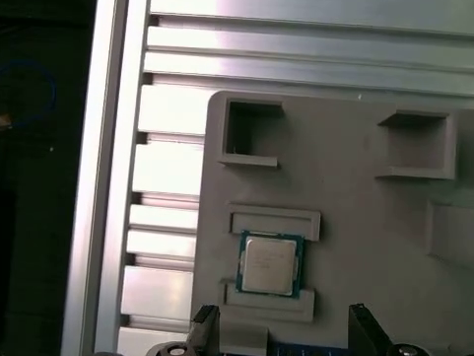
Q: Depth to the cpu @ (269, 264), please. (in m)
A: 0.231 m.
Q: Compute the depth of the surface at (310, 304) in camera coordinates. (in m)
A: 0.231 m.
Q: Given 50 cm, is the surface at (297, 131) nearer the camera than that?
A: Yep.
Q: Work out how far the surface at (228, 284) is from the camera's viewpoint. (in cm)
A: 23.9 cm.
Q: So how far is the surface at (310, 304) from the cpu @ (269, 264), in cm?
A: 3.4 cm.
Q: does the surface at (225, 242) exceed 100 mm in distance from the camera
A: Yep.
